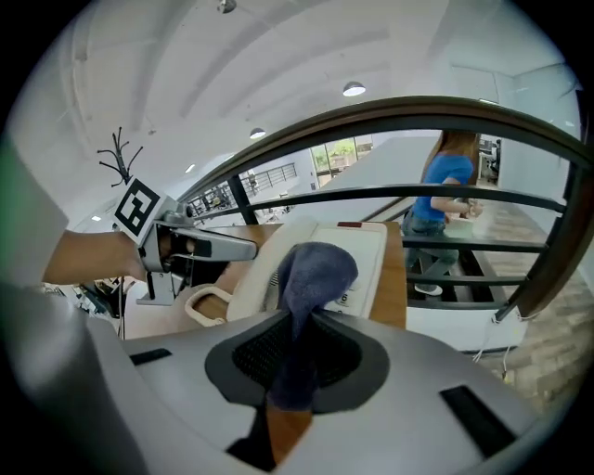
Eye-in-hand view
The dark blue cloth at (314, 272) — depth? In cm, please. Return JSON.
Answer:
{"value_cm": 11.1}
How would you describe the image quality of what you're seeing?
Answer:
It's a bright, slightly soft fisheye view with strong distortion and dark corners.
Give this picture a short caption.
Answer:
Gripper holding a dark blue cloth
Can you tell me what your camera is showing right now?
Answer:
My gripper is holding a dark blue cloth near a white bag on a wooden surface, with another hand-held gripper to the left and a person in a blue shirt beyond a dark railing.
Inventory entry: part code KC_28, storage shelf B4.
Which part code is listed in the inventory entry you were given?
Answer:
The part code listed is KC_28.
